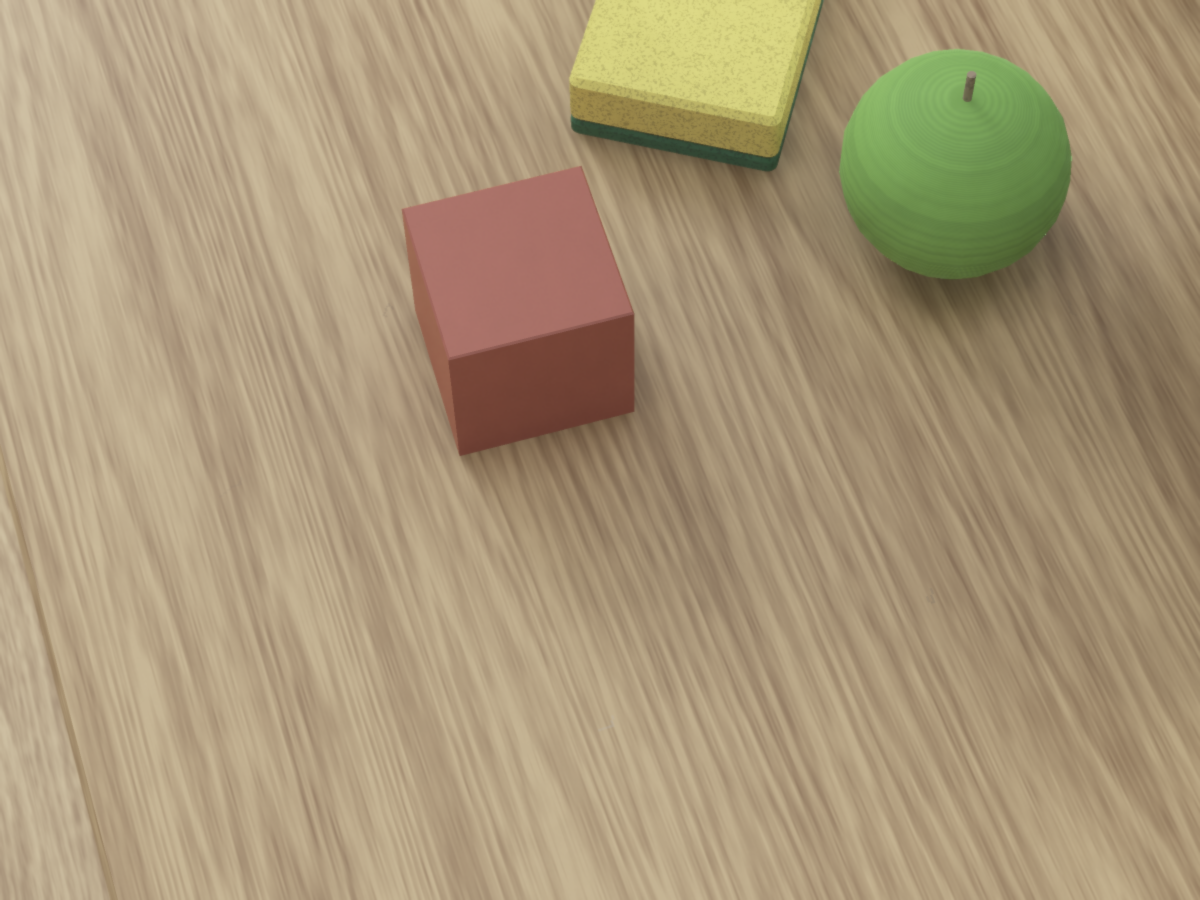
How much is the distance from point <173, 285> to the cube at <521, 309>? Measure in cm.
12.1
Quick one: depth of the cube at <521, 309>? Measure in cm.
64.7
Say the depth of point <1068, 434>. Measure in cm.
68.5
